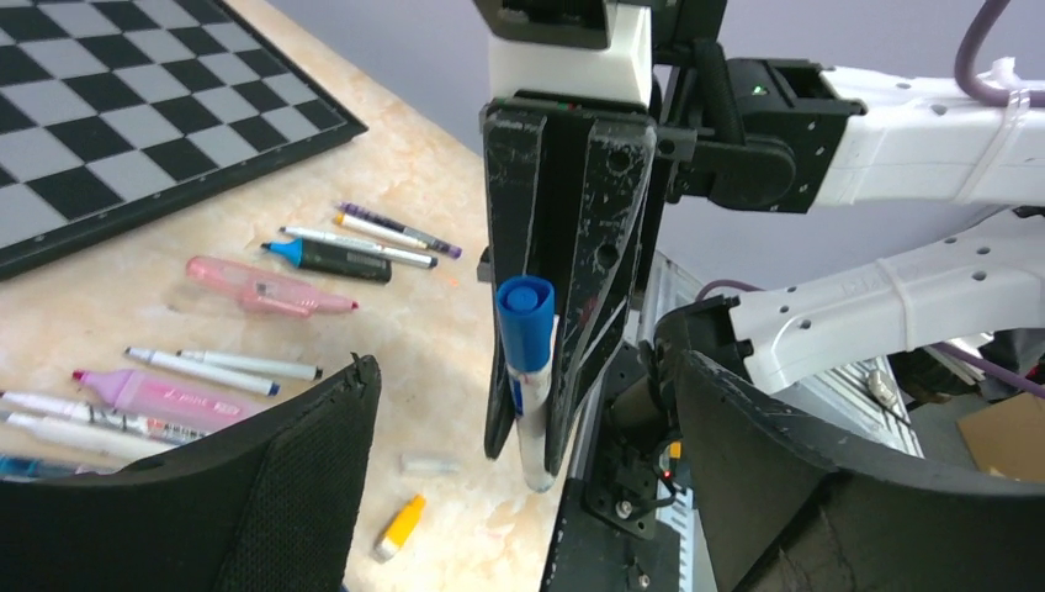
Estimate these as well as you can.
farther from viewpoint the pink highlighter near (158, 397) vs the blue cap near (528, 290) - the pink highlighter
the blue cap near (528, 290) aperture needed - 1.5 cm
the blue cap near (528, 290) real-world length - 3.0 cm
